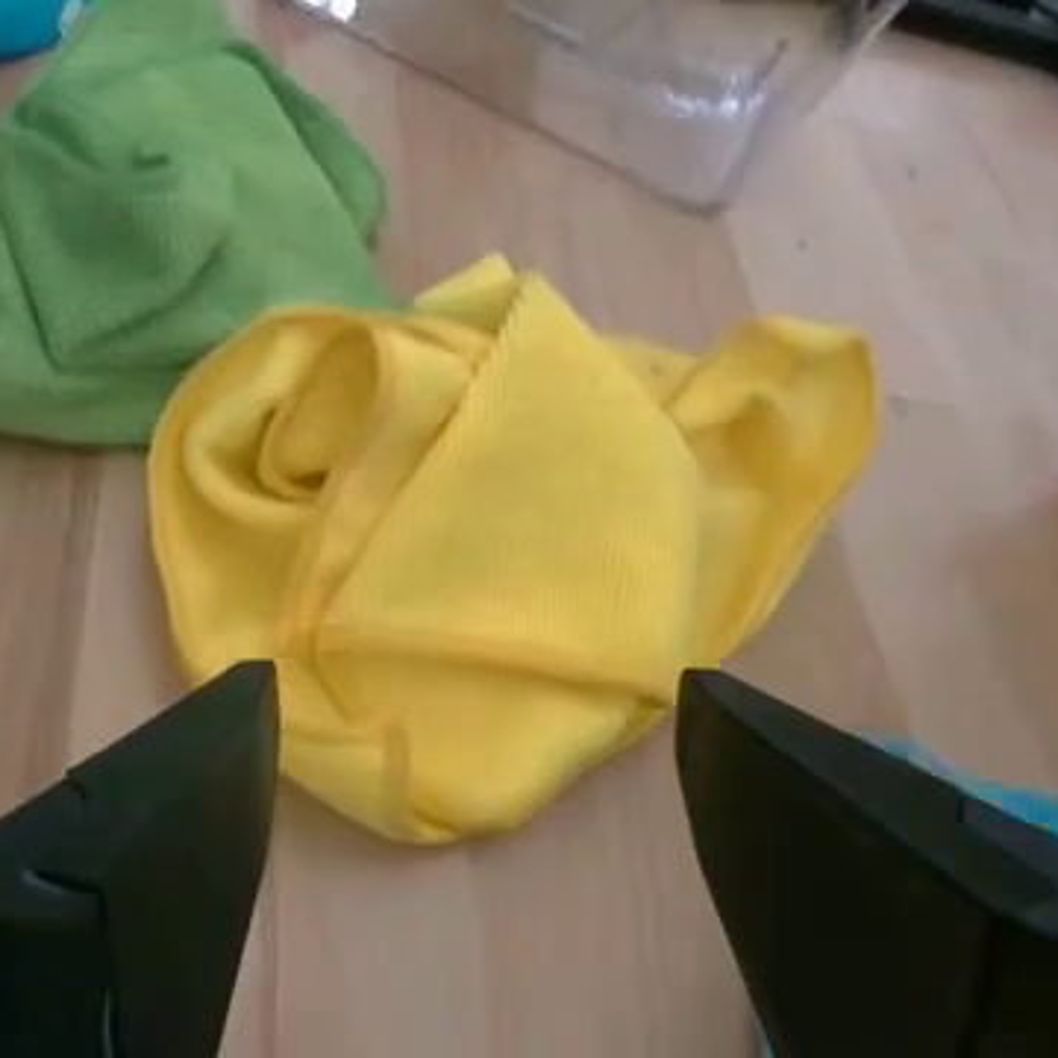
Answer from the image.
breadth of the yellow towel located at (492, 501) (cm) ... 13.2
